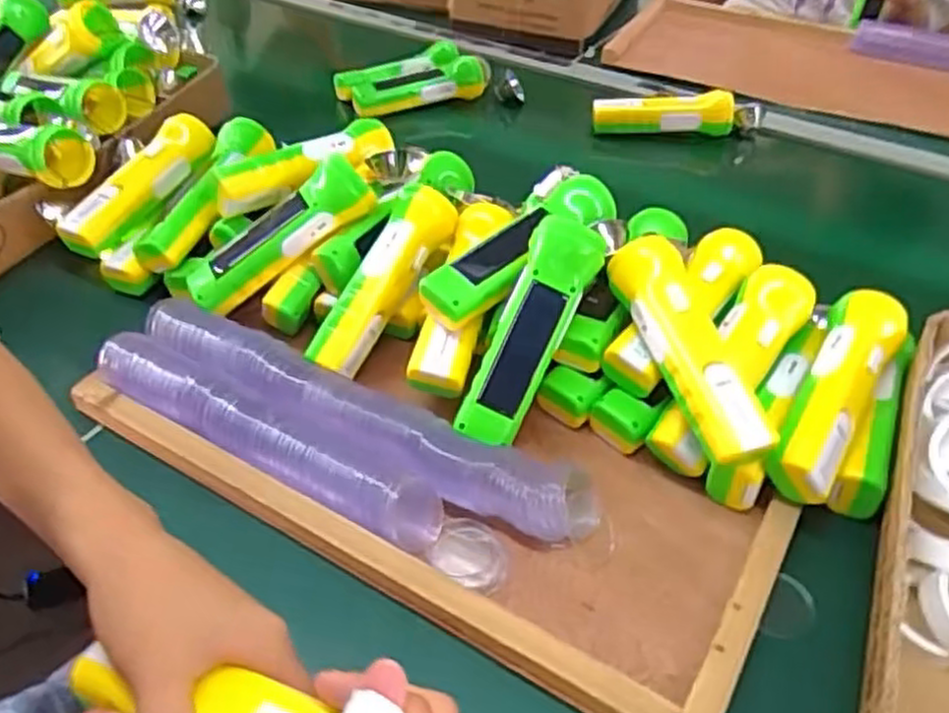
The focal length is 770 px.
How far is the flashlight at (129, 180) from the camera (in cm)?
69.4
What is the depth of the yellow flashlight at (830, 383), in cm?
52.1
